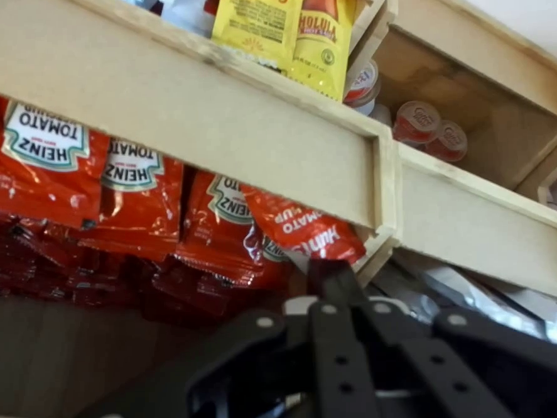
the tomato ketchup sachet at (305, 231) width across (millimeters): 17
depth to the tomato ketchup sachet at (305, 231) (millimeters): 169
